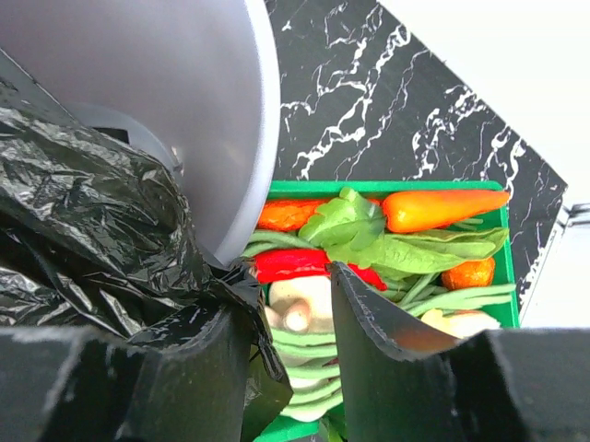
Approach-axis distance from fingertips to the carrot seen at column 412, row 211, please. 17.7 cm
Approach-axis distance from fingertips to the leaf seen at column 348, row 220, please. 16.8 cm
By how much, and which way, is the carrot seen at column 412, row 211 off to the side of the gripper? right by 12.4 cm
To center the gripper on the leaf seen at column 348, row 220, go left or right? right
